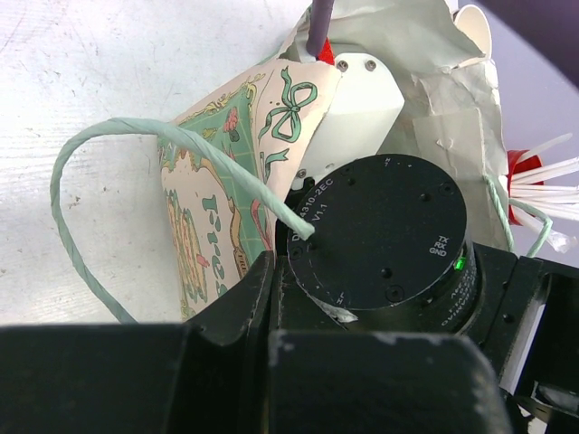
1. Is pixel x=343, y=30 more in the foreground than pixel x=38, y=205?
Yes
2. What depth does the camera see pixel x=317, y=86 at? Give it in cm.
14 centimetres
3. Tell me the distance from the camera to pixel x=508, y=316. Give it in cm.
13 centimetres
